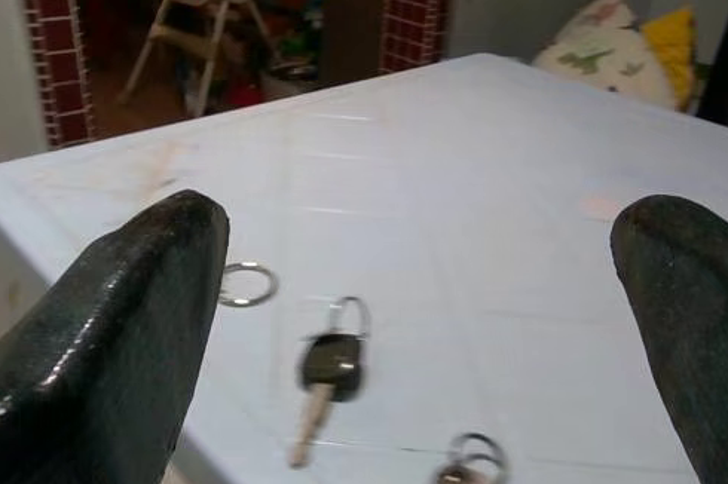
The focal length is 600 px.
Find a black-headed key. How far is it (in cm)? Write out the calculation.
Pixel: (332, 365)
Endpoints: (299, 379), (360, 386)
Size in pixels = √((360 - 299)² + (386 - 379)²) = 61 px
Physical size ≈ 3.1 cm
Distance = focal length × physical size / size in pixels = 600 × 3.1 / 61 = 30.5 cm
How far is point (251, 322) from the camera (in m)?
0.347
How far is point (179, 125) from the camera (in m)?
0.599
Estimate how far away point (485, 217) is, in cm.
49.0
